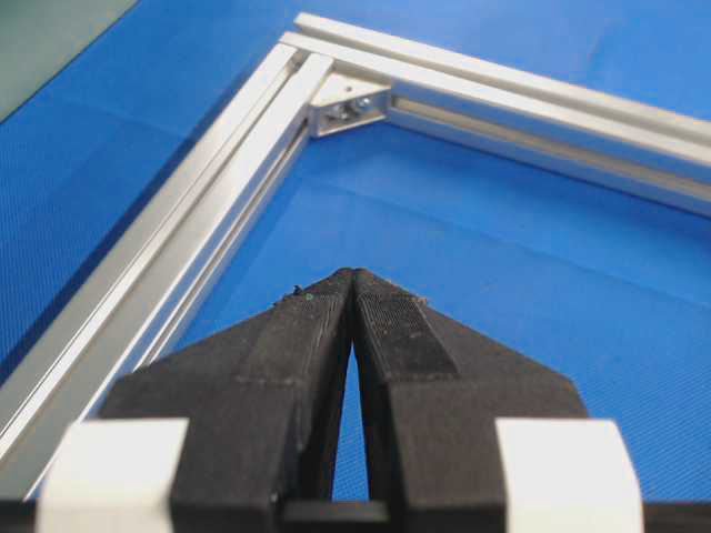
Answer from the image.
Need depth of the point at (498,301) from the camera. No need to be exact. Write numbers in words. Twenty-nine centimetres
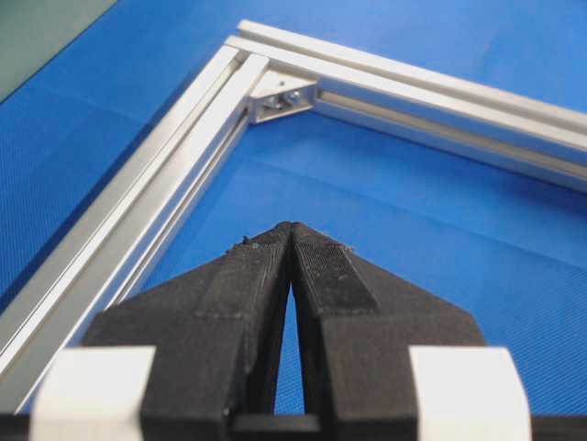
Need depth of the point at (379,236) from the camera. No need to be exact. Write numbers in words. Thirty centimetres
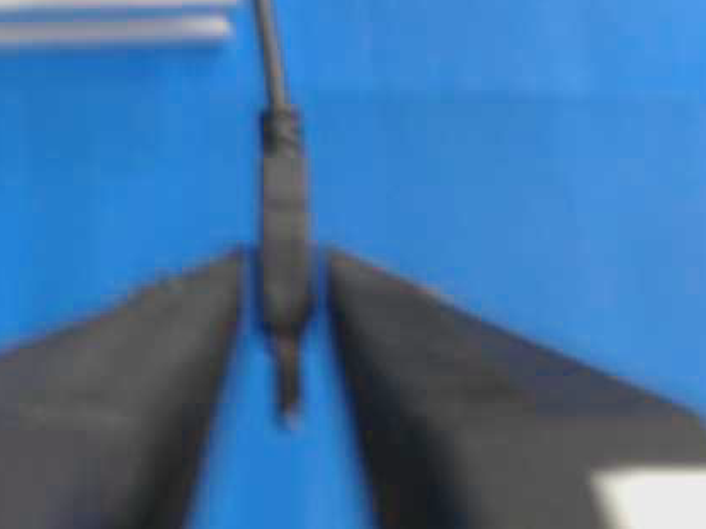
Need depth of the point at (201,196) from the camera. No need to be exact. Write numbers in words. Twenty-four centimetres
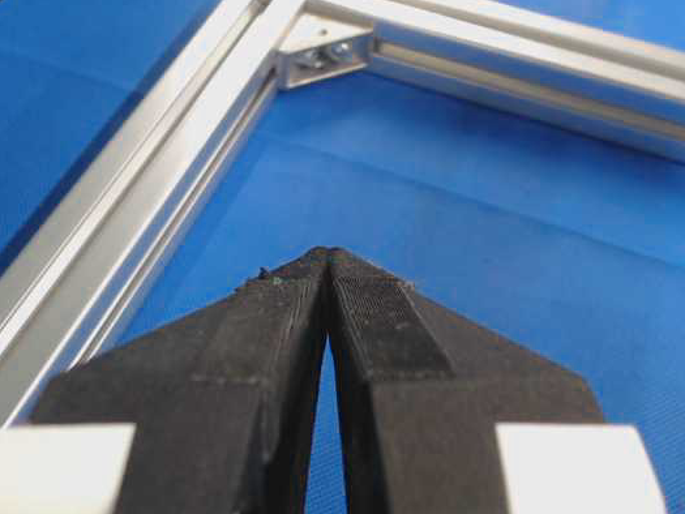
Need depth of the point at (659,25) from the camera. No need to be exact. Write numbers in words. Forty centimetres
